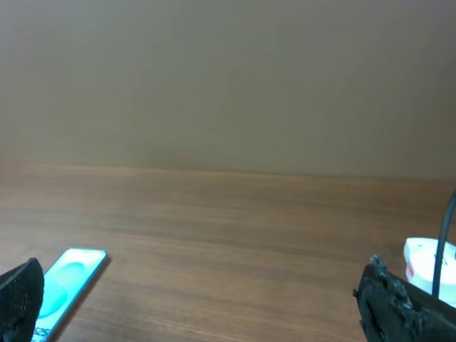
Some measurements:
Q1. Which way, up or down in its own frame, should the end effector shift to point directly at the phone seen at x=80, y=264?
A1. Down.

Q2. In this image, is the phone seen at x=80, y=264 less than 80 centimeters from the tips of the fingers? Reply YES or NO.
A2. YES.

